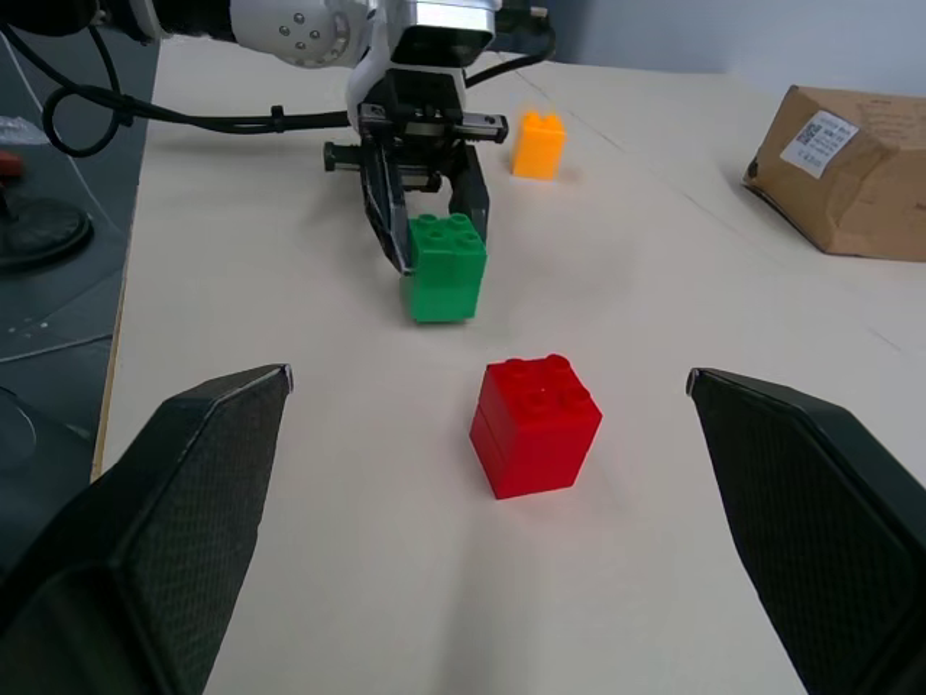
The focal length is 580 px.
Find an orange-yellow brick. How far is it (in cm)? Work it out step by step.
Position in the image: (541, 141)
Endpoints: (532, 177), (547, 116)
Size in the image = sqrt((547 - 532)^2 + (177 - 116)^2) = 63 px
Physical size: about 4.4 cm
Distance from the camera = focal length * physical size / size in the image = 580 * 4.4 / 63 = 40.5 cm
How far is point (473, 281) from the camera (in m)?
0.259
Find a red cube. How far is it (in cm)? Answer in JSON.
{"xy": [538, 419], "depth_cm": 18.6}
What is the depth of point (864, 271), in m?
0.398
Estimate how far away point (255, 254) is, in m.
0.301
